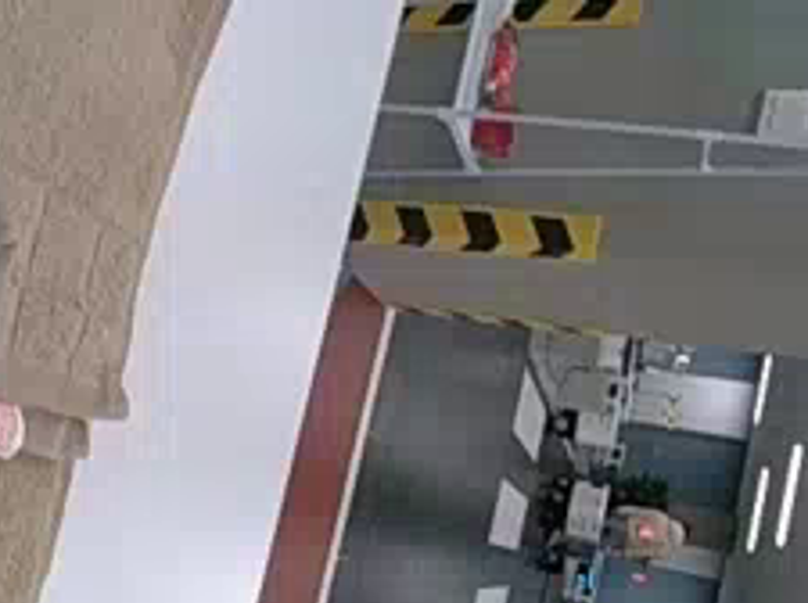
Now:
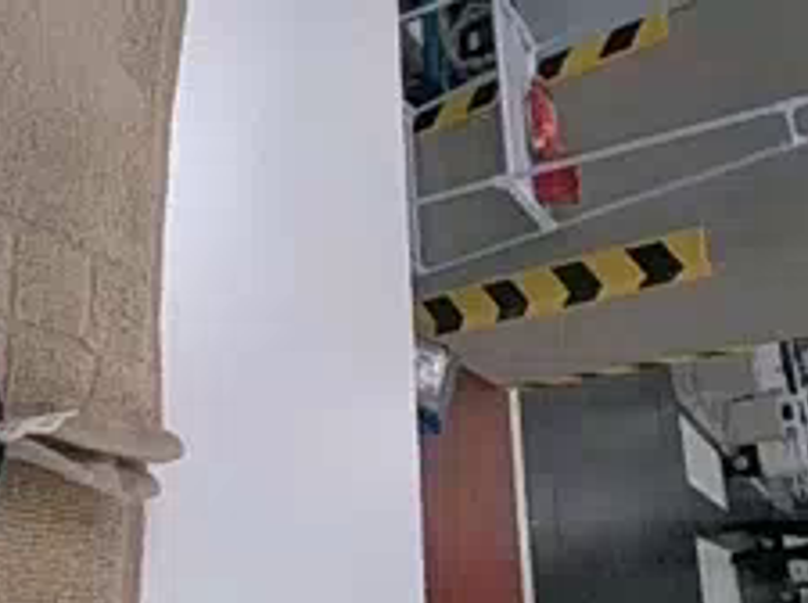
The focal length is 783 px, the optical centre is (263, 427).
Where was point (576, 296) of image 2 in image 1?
[475, 243]
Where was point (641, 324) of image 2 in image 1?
[519, 286]
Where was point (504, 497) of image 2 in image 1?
[353, 404]
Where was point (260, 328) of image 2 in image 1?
[208, 280]
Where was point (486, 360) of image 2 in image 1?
[377, 276]
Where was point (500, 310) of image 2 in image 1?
[404, 234]
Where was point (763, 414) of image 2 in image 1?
[592, 387]
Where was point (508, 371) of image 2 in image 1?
[393, 291]
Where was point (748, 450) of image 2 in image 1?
[571, 415]
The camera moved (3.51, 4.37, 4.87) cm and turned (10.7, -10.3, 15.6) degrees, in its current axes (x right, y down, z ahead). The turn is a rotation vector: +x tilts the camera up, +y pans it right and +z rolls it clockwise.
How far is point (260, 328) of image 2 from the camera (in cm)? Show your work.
In image 1: (208, 280)
Lens distortion: small
With the camera's turn undone = (208, 280) rotated by (-10.7, 10.3, -15.6) degrees = (330, 427)
Shift in y = 427 − 328 = 99 px
Pixels from centre = 427 − 427 = 0 px
Depth = (focal length × move down − pixels from centre × move ahead) / shift = (783 × 4.37 − 0 × 4.87) / 99 = (3421.71 − 0) / 99 = 3421.71 / 99 = 34.6 cm
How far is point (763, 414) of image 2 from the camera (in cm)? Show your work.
In image 1: (592, 387)
Lens distortion: small
With the camera's turn undone = (592, 387) rotated by (-10.7, 10.3, -15.6) degrees = (765, 419)
Shift in y = 419 − 414 = 5 px, too small to triangulate
Estimated depth ≈ 731.2 cm
